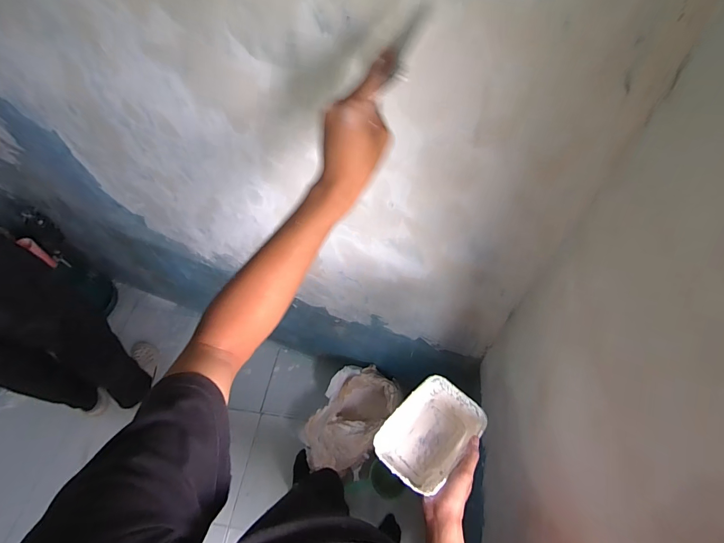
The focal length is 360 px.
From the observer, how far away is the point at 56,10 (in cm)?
61.2

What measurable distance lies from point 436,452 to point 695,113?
1.873 feet

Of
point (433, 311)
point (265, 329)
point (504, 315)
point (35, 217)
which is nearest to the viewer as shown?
point (265, 329)

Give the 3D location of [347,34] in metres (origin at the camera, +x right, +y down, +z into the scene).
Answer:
(-0.018, -0.298, 0.458)

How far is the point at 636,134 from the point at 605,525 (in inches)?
17.79

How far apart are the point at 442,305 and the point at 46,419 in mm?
1734

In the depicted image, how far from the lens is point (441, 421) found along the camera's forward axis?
2.130 feet

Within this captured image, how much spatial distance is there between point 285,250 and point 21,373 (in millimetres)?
1222

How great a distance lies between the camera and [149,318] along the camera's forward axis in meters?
1.698

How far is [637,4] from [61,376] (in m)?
1.739

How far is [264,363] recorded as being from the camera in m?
1.685

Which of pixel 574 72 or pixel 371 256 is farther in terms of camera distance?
pixel 371 256

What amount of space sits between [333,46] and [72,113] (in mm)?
725

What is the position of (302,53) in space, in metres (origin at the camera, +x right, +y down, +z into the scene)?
(-0.081, -0.301, 0.505)

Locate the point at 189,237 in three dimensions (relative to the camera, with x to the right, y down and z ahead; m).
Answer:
(-0.536, -0.107, 1.145)

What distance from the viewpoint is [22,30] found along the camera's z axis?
685mm

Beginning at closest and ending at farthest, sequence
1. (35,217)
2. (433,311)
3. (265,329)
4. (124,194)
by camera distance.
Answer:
(265,329) < (433,311) < (124,194) < (35,217)

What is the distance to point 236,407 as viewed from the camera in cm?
155.0

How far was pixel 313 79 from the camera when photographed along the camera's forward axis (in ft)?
1.732

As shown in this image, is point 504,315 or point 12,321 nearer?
point 504,315

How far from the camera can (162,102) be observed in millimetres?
696

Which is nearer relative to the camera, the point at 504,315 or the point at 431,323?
the point at 504,315

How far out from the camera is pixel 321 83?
0.527 meters
